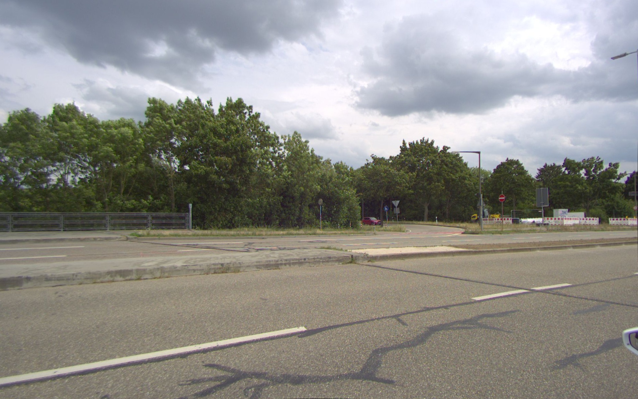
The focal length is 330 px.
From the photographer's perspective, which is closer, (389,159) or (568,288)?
(568,288)

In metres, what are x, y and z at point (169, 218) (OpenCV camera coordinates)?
(-11.25, 1.16, 24.19)

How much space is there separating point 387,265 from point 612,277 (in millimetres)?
4859

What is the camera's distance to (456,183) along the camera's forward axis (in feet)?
180

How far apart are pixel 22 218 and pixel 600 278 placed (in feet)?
86.0

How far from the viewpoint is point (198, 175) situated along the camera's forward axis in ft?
70.7

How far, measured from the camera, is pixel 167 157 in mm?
25722

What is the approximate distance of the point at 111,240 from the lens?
49.1 ft

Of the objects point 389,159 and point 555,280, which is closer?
point 555,280

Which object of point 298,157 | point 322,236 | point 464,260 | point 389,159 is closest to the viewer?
point 464,260

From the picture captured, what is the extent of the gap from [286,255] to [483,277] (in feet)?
14.2

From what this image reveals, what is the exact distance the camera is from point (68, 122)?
729 inches

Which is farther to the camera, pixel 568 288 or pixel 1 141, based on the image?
pixel 1 141

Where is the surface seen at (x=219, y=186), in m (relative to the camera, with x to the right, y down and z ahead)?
(-7.57, -1.14, 24.34)

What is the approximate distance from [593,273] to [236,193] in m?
21.3

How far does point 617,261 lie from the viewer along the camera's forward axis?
954 centimetres

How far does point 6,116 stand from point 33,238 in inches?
345

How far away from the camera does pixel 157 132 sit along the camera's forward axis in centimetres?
2345

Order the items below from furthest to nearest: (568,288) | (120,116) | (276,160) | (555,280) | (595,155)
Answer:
1. (595,155)
2. (276,160)
3. (120,116)
4. (555,280)
5. (568,288)

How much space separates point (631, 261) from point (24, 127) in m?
28.0

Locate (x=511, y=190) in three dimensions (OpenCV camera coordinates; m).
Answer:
(36.67, -2.05, 63.01)

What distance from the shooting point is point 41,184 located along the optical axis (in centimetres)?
1991

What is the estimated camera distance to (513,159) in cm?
6157
